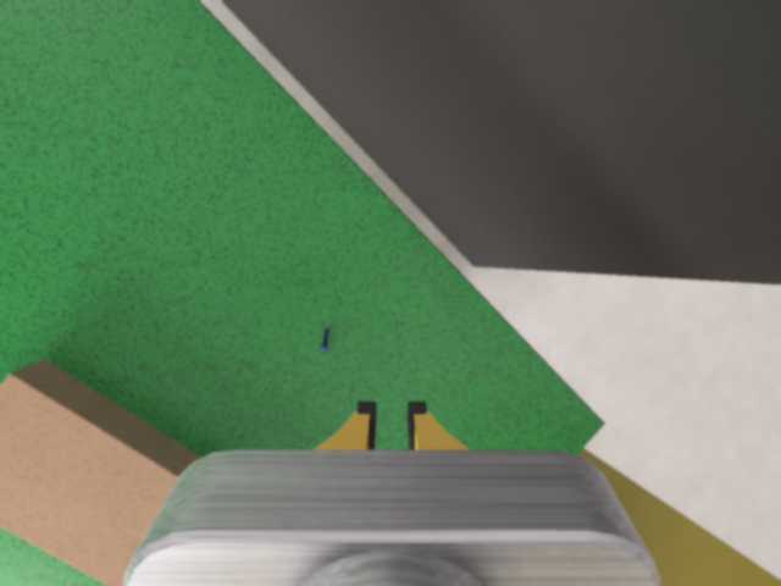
- Is the target, the box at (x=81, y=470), left or right of where the fingers are? Reply in plain English.
- My answer: left.
- From the wrist cam's point of view, where is the spot at (x=9, y=130) relative to the gripper's aim, horizontally and vertically? [cm] Reply in plain English.
- Move 28.3 cm left and 8.9 cm up to align with the spot at (x=9, y=130).
- Measure the gap from the fingertips to the bolt. [cm] Reply in plain English.
- approx 24.0 cm
- Which direction and how far sideways to align the fingertips with the spot at (x=170, y=420)? [cm] Reply in plain English.
- It comes to 17.9 cm left.
- In the gripper's own frame, what's the up/down move from the current aim to the box? [cm] Reply in plain English.
- Shift 13.3 cm down to line up.
- How far do the fingertips need to slide left or right to match up with the spot at (x=461, y=308)? [cm] Reply in plain English.
- Around 6.2 cm right.
